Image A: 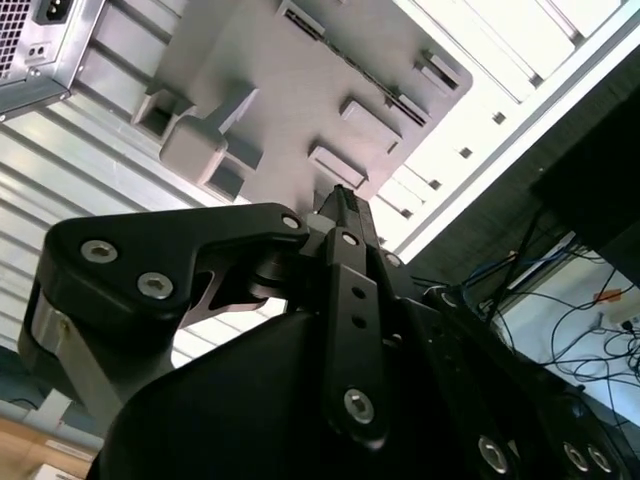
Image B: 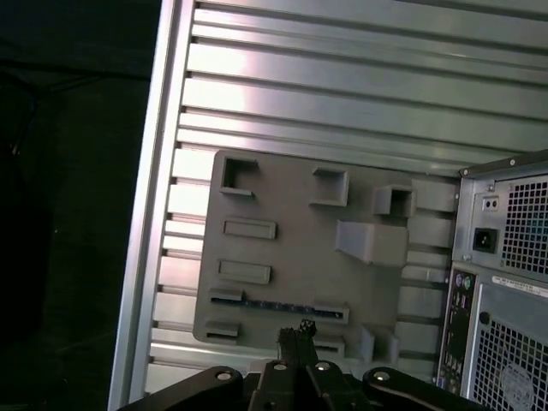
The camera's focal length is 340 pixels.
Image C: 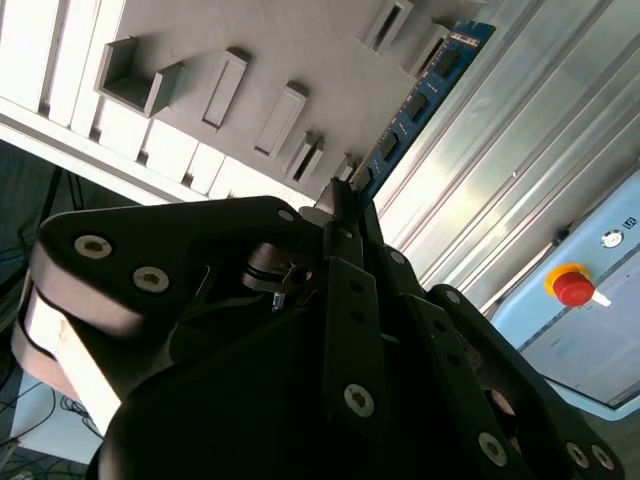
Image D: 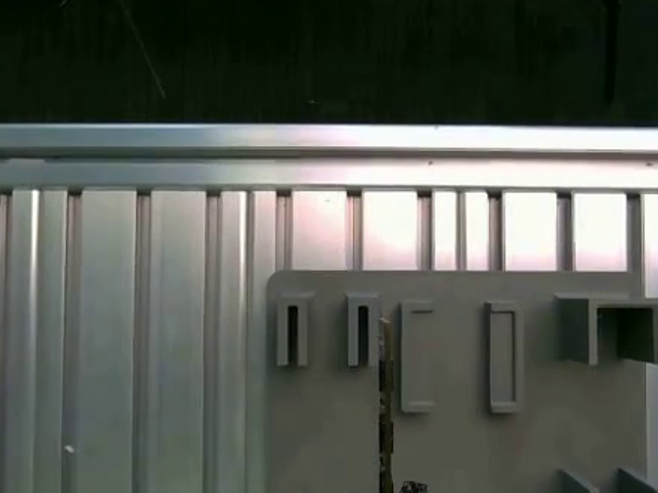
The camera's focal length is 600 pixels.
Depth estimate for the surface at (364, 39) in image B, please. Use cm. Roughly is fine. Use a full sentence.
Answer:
The surface at (364, 39) in image B is at a depth of 38 centimeters.
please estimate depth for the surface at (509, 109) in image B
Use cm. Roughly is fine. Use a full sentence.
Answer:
From where the picture was taken, the surface at (509, 109) in image B is about 38 centimeters away.
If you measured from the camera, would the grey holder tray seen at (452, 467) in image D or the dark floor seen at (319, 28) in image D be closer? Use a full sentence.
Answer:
In the comparison between the grey holder tray seen at (452, 467) in image D and the dark floor seen at (319, 28) in image D, the closer to the camera is the grey holder tray.
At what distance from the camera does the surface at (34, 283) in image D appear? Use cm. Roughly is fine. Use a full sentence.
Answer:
The image puts the surface at (34, 283) in image D at a depth of 34 centimeters.
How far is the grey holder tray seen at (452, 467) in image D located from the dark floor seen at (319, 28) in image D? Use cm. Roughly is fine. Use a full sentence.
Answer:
The direct distance between the grey holder tray seen at (452, 467) in image D and the dark floor seen at (319, 28) in image D works out to 101 centimeters.
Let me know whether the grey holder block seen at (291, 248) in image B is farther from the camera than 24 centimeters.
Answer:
Yes.
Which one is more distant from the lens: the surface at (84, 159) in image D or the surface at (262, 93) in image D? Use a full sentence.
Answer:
Looking at the surface at (84, 159) in image D and the surface at (262, 93) in image D, the one further back is the surface at (262, 93) in image D.
